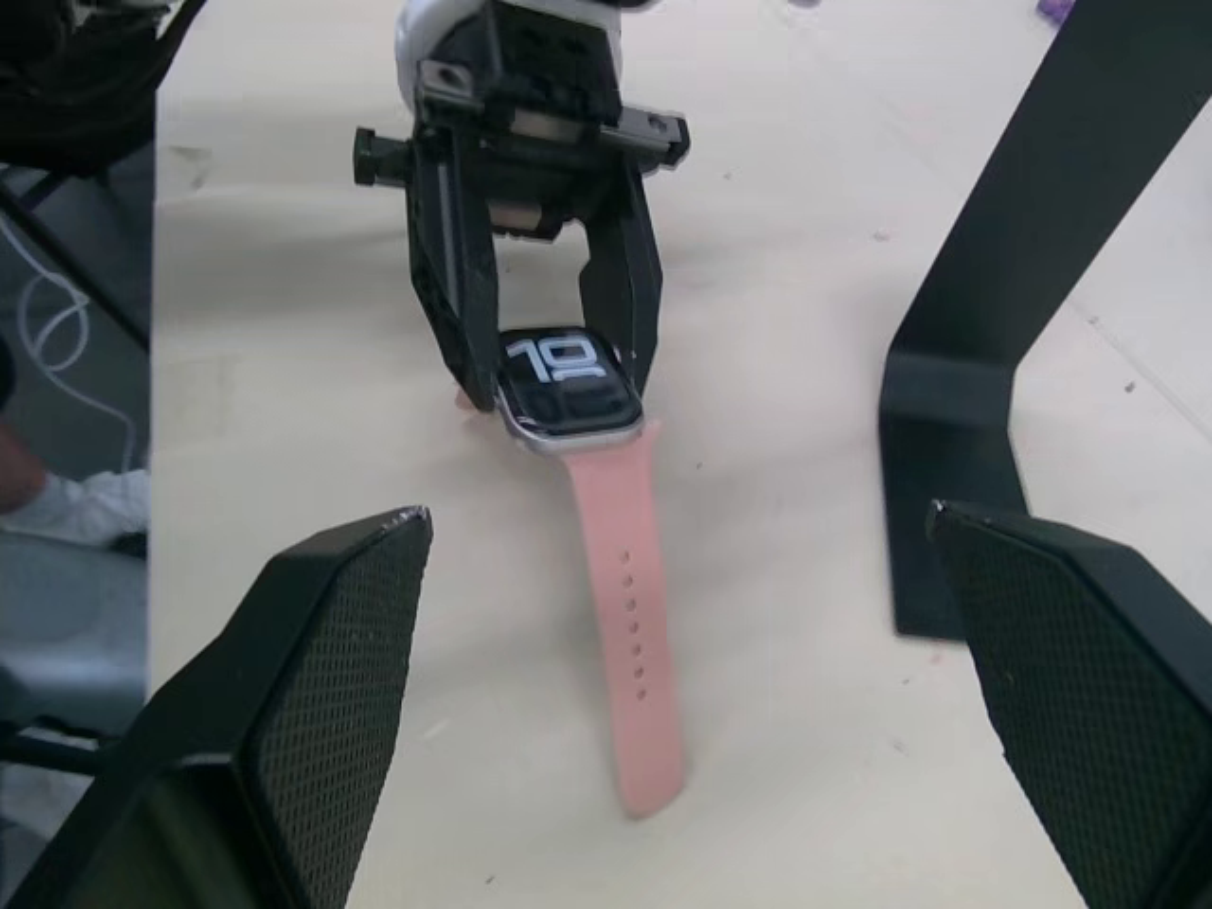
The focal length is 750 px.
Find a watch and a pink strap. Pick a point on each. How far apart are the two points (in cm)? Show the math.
Watch: pixel (565, 396), depth ≈ 18.5 cm
Pink strap: pixel (612, 478), depth ≈ 19.5 cm
Difference in the image plane ≈ 2.4 cm
Depth difference = 19.5 − 18.5 = 1.0 cm
Straight-line distance = √(difference in the image plane² + depth difference²) = √(2.4² + 1.0²) = 2.6 cm
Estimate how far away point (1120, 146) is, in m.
0.223
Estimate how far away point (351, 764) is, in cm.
7.2
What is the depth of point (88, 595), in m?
0.395
